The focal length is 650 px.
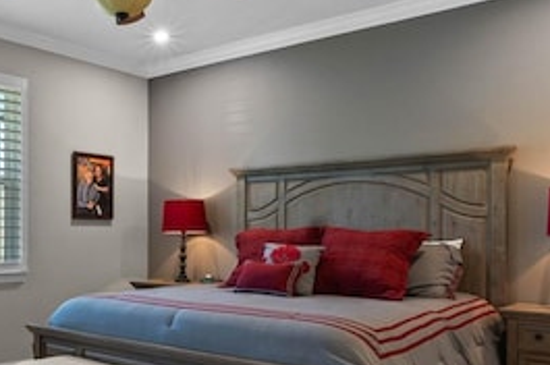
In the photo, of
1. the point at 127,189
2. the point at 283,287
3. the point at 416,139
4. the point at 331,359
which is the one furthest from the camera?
the point at 127,189

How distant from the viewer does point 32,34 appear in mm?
4822

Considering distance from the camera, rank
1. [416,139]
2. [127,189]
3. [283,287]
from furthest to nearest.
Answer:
[127,189] → [416,139] → [283,287]

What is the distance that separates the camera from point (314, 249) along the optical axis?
421 cm

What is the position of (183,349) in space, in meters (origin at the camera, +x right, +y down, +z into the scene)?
(-0.43, 0.78, 2.96)

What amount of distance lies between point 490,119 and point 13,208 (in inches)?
130

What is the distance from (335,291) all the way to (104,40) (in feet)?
8.94

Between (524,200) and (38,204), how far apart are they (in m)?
3.33

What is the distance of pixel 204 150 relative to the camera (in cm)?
570

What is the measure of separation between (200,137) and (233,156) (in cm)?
41

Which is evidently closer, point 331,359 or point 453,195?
point 331,359

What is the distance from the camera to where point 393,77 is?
16.0ft

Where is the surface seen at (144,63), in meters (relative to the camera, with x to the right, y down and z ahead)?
(-1.21, -1.09, 5.91)

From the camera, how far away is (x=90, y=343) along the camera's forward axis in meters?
3.26

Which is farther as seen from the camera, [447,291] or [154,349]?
[447,291]

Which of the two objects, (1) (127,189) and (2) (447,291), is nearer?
(2) (447,291)

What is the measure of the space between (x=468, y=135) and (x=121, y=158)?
9.16 feet

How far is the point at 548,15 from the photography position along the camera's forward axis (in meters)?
4.42

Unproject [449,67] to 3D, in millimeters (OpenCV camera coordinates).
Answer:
(1069, -726, 4690)

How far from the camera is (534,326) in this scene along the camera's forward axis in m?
3.85

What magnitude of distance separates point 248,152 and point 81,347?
100 inches

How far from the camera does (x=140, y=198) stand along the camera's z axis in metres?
5.91

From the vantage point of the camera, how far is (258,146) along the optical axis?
17.8ft
